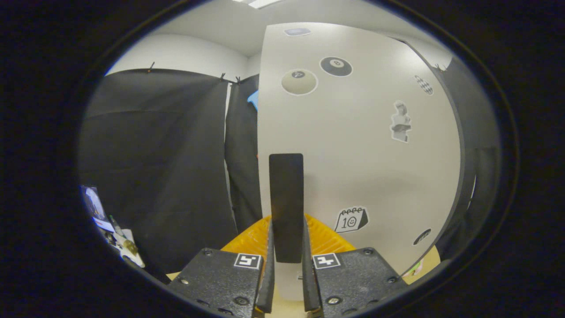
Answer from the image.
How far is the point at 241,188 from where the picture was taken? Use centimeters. 91.9 cm
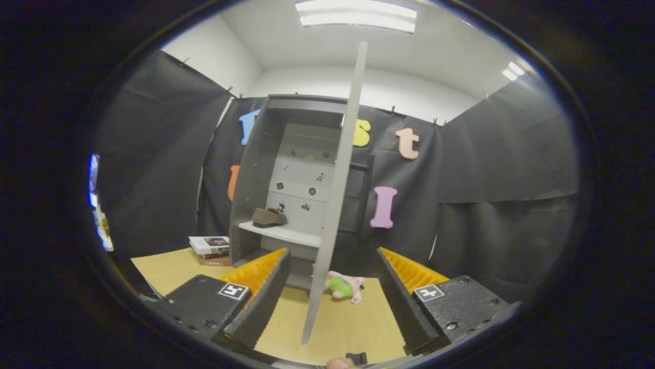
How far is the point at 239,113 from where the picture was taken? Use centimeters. 112.0 cm
